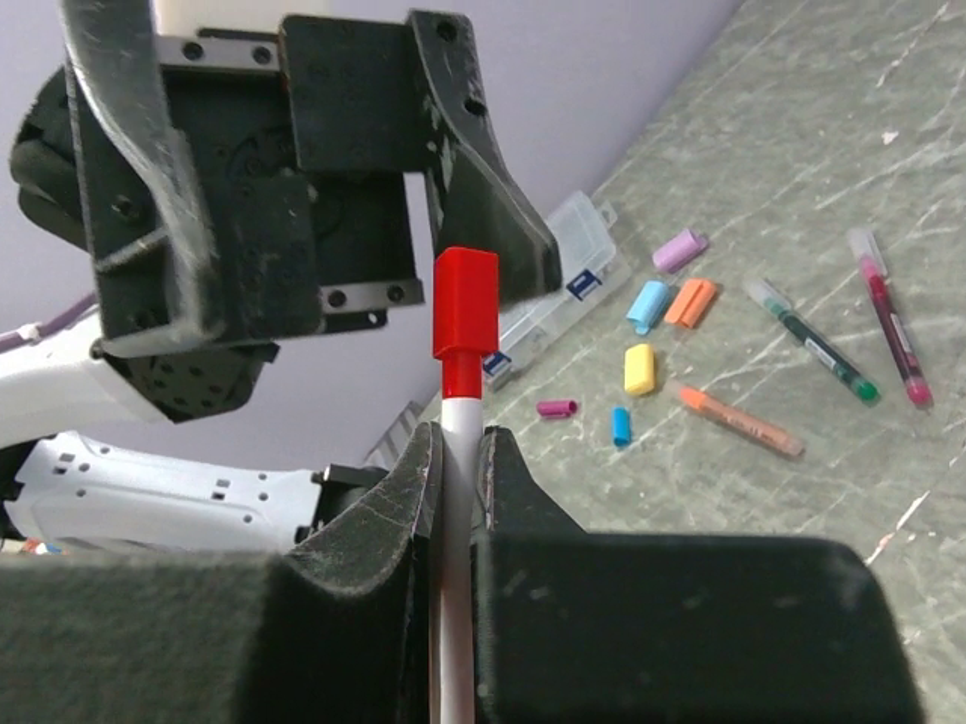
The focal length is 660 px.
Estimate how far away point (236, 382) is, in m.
0.31
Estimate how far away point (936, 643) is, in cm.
28.9
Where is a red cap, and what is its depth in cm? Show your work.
Pixel: (467, 270)
Endpoints: (466, 249), (466, 395)
Size in the image = 395 - 249 = 146 px
True size ≈ 3.3 cm
Depth = focal length × true size / size in the image = 660 × 3.3 / 146 = 14.9 cm
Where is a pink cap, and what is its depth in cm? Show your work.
Pixel: (686, 248)
Endpoints: (656, 268), (699, 235)
Size in the image = √((699 - 656)² + (268 - 235)²) = 54 px
True size ≈ 4.5 cm
Depth = focal length × true size / size in the image = 660 × 4.5 / 54 = 55.0 cm
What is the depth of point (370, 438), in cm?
79.8
